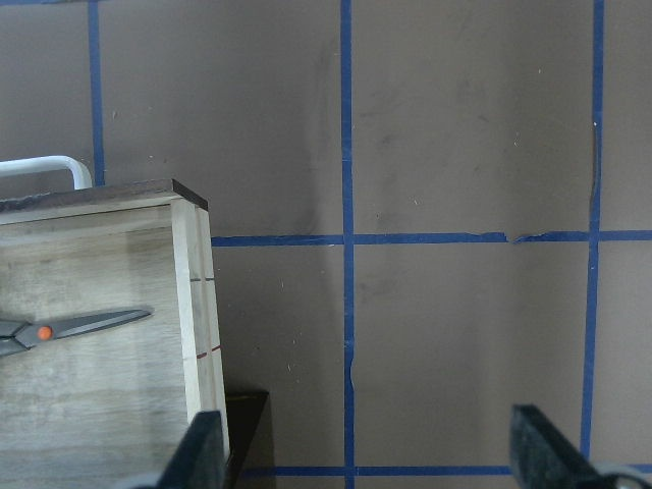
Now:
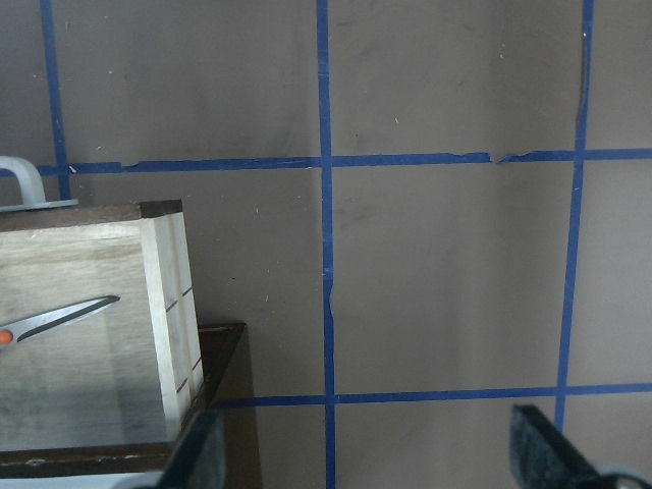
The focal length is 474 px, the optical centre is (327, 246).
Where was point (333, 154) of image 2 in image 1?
[355, 232]
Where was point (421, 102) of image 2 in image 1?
[439, 185]
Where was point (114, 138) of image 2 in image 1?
hidden
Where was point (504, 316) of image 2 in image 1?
[524, 392]
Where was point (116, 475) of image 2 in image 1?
out of view
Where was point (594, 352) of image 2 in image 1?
[616, 431]
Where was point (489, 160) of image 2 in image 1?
[505, 240]
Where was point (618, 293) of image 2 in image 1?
[639, 371]
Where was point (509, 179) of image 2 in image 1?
[526, 258]
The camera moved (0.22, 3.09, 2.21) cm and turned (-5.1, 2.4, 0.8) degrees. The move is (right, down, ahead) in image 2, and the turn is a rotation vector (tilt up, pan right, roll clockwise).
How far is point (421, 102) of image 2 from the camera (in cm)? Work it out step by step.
In image 1: (439, 185)
Lens distortion: small
Without the rotation = (439, 185) rotated by (5.1, -2.4, -0.8) degrees = (419, 141)
Disparity in y = 141 - 102 = 39 px
Pixels from centre = 141 - 246 = -105 px
Depth = (focal length * move down - pixels from centre * move ahead) / disparity = (474 * 3.09 - (-105) * 2.21) / 39 = (1464.66 - (-232.05)) / 39 = 1696.71 / 39 = 43.5 cm
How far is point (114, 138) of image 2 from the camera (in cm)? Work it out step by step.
In image 1: hidden, so can't triangulate
Estimated depth: about 43.3 cm
